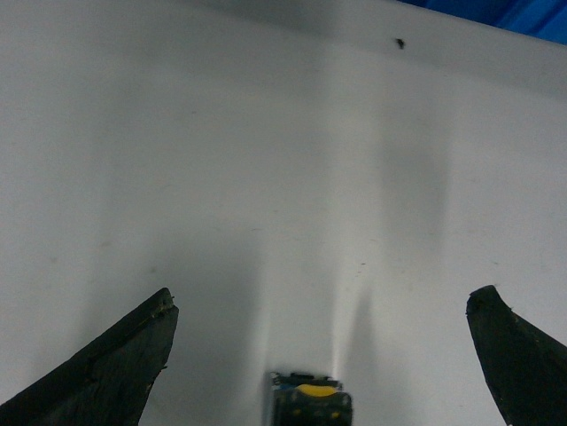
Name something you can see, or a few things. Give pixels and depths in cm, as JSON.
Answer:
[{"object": "dark block", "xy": [313, 404], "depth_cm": 13.0}]

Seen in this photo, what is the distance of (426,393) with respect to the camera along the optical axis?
162 millimetres

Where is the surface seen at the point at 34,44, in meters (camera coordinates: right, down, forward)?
(-0.119, -0.082, 0.166)

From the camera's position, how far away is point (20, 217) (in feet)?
0.505

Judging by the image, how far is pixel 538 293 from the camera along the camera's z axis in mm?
177

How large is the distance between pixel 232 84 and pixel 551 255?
0.182 m

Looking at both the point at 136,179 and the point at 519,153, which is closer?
the point at 136,179

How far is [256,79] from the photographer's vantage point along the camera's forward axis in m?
0.176

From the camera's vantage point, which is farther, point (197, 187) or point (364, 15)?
point (364, 15)

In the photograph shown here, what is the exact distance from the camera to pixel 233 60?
0.176 m

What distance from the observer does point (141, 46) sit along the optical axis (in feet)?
0.563

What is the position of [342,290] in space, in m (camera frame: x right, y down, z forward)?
(0.024, 0.033, 0.165)

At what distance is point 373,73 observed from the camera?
18.4 cm

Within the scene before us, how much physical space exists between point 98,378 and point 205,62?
15.0cm

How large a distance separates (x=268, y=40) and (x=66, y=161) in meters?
0.112

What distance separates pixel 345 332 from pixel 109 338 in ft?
0.358

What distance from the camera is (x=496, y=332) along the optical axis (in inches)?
3.45
